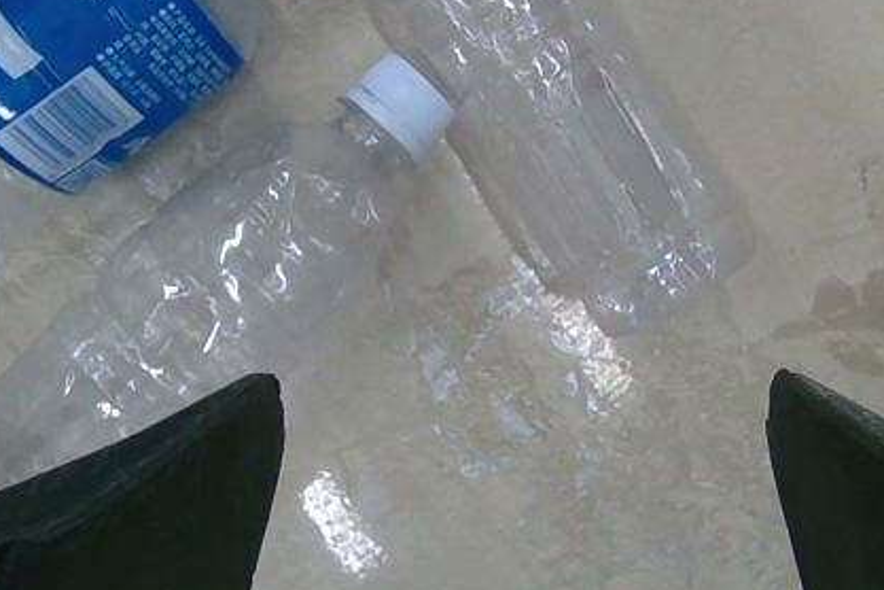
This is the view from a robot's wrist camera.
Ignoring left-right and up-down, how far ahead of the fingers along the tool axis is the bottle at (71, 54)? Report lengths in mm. 110 millimeters
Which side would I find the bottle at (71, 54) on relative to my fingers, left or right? Left
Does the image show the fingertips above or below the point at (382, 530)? Above
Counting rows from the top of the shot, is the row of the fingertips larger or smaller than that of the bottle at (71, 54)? Larger
